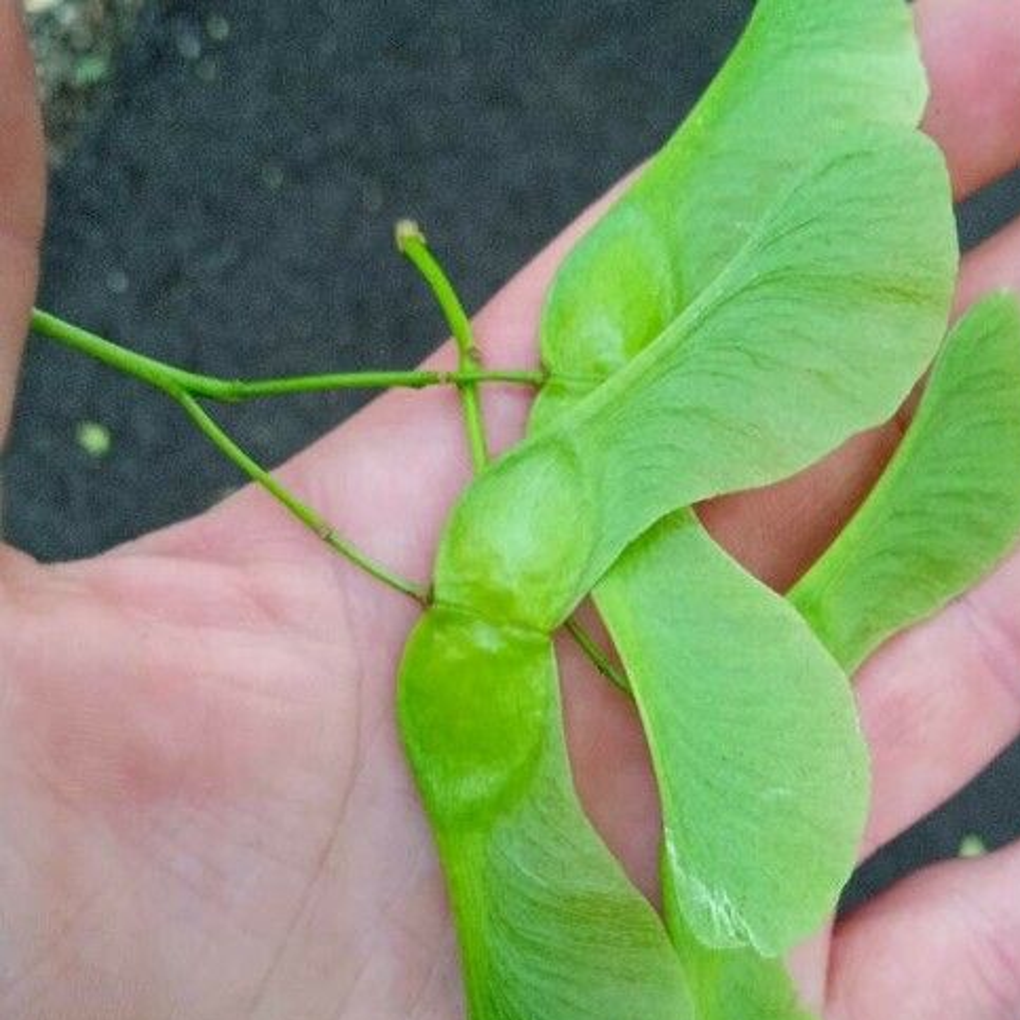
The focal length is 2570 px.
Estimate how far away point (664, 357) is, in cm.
18.0
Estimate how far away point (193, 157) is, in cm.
26.3
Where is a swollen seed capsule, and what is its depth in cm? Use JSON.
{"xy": [520, 539], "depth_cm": 17.6}
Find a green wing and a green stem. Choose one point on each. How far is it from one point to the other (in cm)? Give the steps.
Green wing: pixel (545, 947), depth: about 17.6 cm
Green stem: pixel (260, 385), depth: about 17.6 cm
Offset across the image: about 4.3 cm
Depth offset = 17.6 - 17.6 = 0.0 cm
Total distance = sqrt(offset across the image^2 + depth offset^2) = sqrt(4.3^2 + 0.0^2) = 4.3 cm
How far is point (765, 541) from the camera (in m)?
0.194
